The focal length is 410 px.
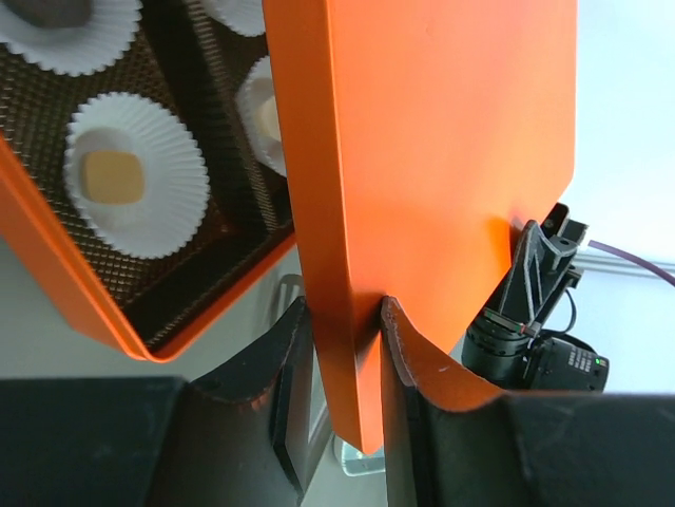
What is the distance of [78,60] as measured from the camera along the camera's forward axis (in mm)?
172

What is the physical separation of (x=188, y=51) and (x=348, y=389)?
0.177 metres

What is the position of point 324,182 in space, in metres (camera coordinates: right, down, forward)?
(-0.005, -0.018, 0.105)

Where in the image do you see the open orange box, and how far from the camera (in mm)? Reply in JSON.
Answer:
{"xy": [74, 273], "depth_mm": 153}

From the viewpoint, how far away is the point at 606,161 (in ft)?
2.084

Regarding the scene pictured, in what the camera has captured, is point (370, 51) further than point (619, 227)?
No

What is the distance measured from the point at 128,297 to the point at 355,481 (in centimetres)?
40.2

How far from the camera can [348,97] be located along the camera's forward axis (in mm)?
99

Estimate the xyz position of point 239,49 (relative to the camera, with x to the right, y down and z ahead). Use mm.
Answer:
(-61, -121, 242)

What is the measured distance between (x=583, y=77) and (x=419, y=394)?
56.7 centimetres

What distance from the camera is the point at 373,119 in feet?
0.364

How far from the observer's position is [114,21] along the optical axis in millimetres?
177

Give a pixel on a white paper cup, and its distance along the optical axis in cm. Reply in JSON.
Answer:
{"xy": [169, 211], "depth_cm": 21.2}

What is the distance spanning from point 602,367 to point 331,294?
13.20 inches

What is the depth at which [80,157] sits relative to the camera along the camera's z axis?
174mm

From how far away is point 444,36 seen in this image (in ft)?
0.457

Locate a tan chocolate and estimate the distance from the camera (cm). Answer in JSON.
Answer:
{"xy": [114, 176], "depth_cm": 19.3}

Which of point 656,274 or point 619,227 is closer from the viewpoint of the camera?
point 619,227

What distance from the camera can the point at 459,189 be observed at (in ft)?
0.562

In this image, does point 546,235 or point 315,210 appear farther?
point 546,235
